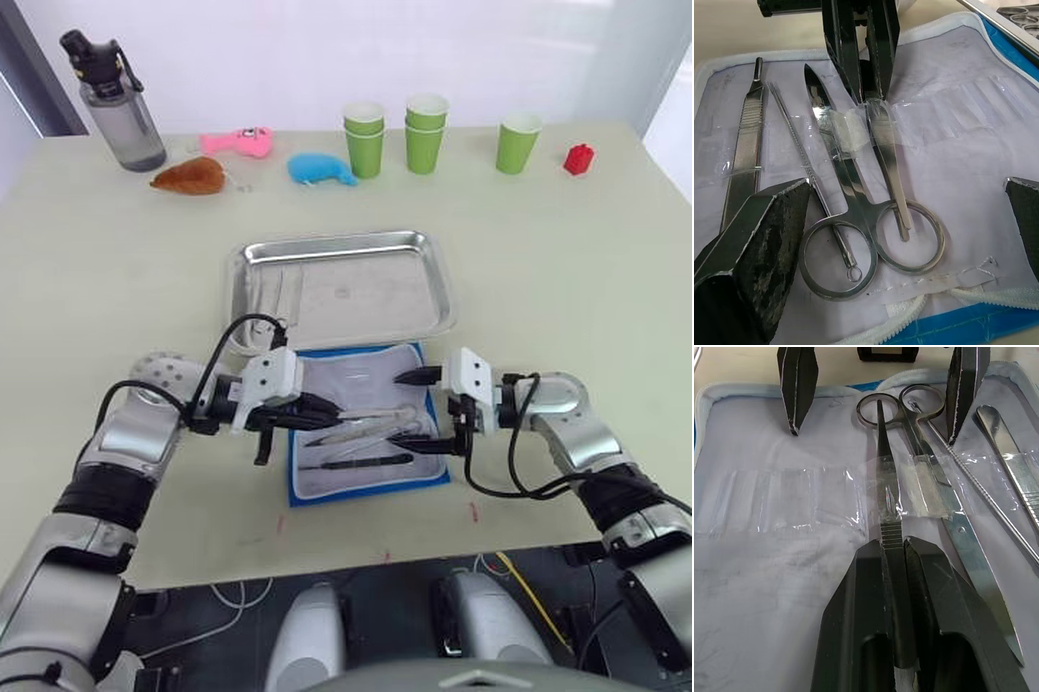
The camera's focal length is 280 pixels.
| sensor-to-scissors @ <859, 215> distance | 3.9 in |
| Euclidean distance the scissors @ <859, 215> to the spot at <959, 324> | 1.8 in |
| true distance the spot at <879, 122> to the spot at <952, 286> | 2.9 in |
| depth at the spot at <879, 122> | 4.9 in |
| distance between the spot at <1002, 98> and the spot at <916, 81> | 1.7 in |
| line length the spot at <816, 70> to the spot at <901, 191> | 3.7 in |
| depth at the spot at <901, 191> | 4.1 in |
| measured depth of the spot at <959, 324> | 3.0 in |
